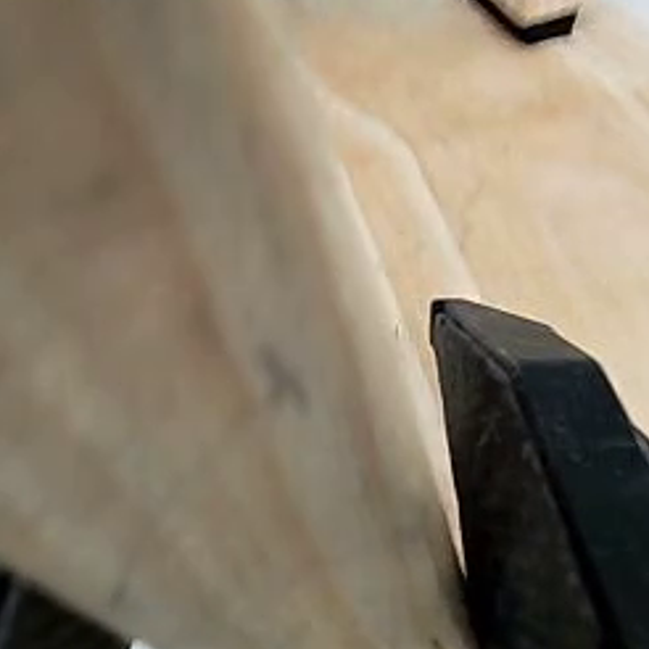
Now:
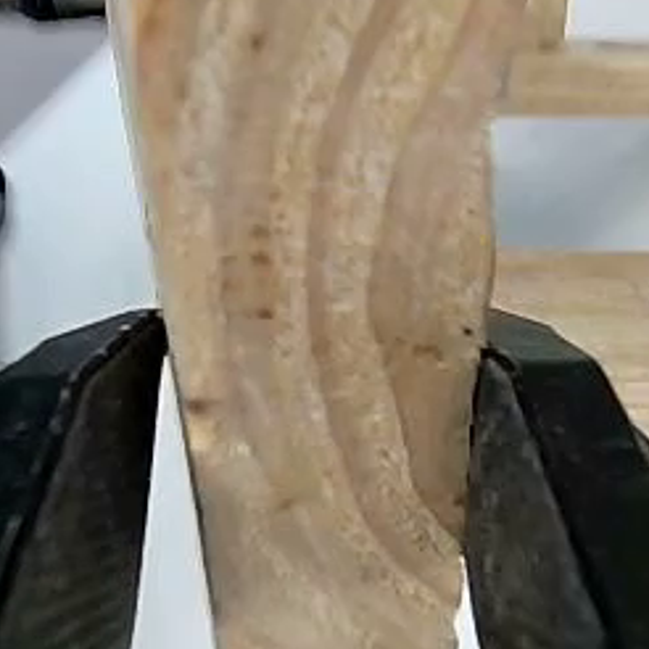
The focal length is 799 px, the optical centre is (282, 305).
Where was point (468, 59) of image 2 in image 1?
moved
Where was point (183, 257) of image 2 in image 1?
moved
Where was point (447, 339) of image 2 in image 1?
moved
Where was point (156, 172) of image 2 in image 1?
moved
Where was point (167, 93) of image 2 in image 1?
moved
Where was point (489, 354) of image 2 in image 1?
on the gripper
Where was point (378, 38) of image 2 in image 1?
moved
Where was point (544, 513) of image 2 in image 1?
on the gripper
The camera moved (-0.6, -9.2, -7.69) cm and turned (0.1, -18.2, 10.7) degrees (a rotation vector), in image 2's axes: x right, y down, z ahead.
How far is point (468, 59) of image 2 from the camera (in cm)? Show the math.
In image 1: it moved, so can't triangulate
Depth by eye: about 7.0 cm
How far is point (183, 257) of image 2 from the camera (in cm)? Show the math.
In image 1: it moved, so can't triangulate
Depth by eye: about 7.4 cm
